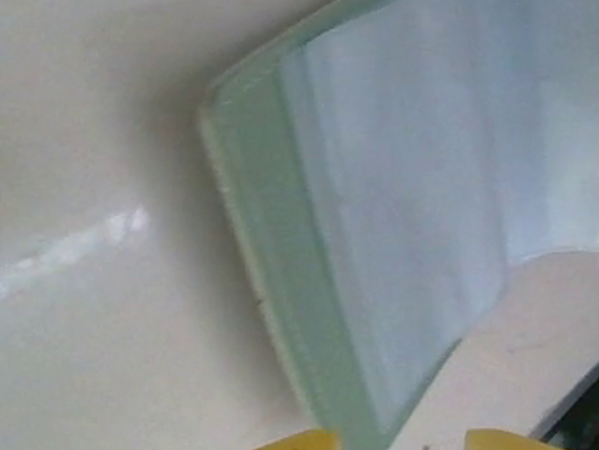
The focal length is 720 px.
please estimate depth for point column 271, row 258
[cm]
15.1 centimetres
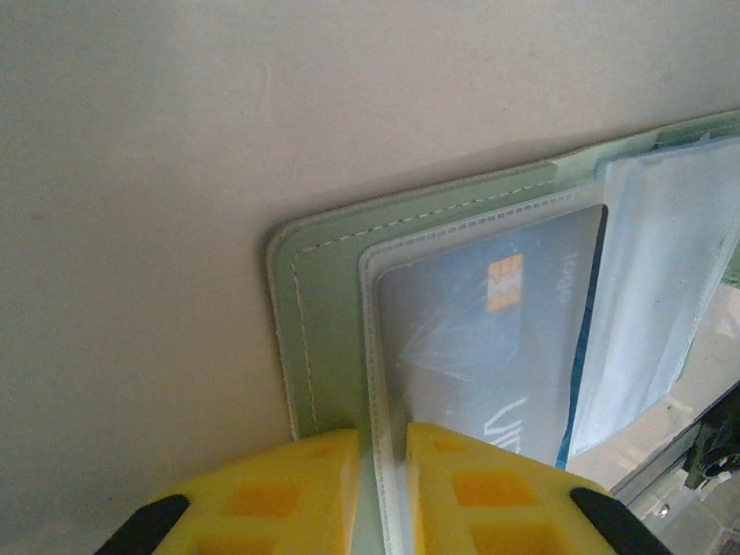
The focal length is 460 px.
please estimate depth for point column 438, row 184
[cm]
7.9 centimetres
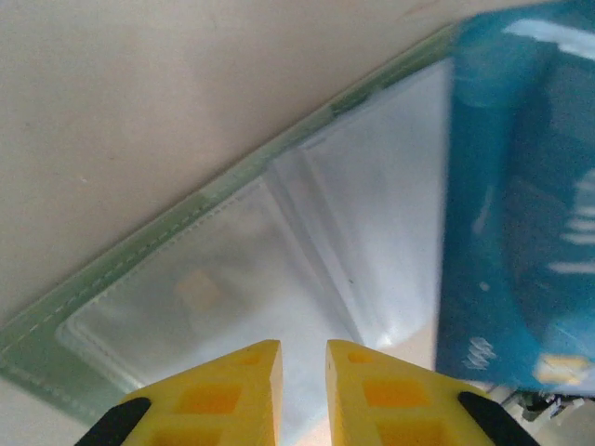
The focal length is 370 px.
please estimate depth for point column 205, row 182
[cm]
9.4 centimetres
